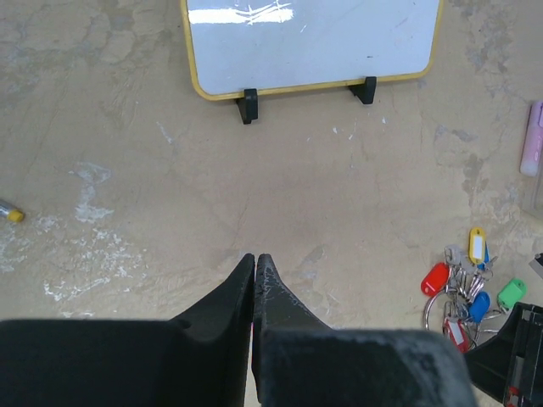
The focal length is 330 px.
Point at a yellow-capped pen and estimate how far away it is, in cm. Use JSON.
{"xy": [10, 212], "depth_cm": 29.2}
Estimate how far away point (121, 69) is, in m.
0.34
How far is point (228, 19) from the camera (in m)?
0.31
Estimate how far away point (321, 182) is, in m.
0.39
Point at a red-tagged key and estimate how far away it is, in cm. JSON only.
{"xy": [434, 281], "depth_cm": 41.0}
